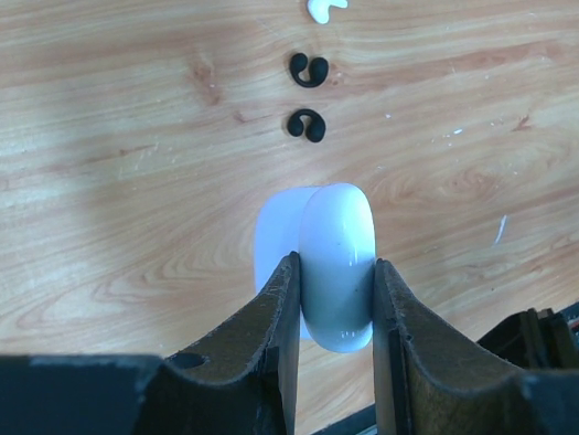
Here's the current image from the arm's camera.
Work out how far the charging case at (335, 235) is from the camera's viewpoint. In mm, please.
137 mm.

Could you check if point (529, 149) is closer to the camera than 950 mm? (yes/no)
Yes.

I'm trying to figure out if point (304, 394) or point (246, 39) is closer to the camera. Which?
Point (246, 39).

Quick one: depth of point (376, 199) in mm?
373 mm.

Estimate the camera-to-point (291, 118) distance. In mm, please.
333 mm.

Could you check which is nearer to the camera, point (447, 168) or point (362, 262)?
Point (362, 262).

